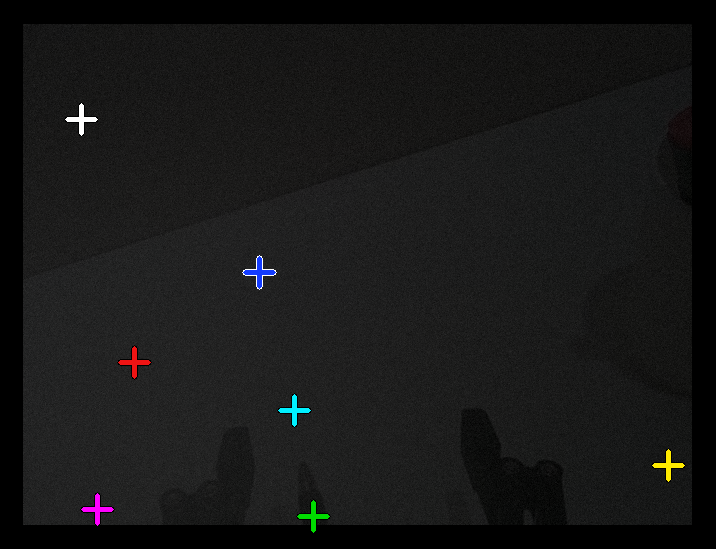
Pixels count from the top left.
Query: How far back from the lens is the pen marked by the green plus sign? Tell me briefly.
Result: Somewhere near 23.1 centimetres.
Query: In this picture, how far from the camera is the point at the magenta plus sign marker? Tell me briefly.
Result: Estimated at 24.5 centimetres.
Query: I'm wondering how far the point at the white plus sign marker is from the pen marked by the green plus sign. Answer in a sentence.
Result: They're about 25.6 centimetres apart.
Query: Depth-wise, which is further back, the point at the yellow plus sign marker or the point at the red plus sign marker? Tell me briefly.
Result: Farther: the point at the red plus sign marker
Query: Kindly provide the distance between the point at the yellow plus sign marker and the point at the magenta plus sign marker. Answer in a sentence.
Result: That's roughly 26.3 centimetres.
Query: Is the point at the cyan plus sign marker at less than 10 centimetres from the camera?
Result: No.
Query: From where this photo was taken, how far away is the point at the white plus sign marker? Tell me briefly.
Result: Around 30.0 centimetres.
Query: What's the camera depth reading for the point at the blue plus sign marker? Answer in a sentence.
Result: It's roughly 33.8 centimetres from the lens.
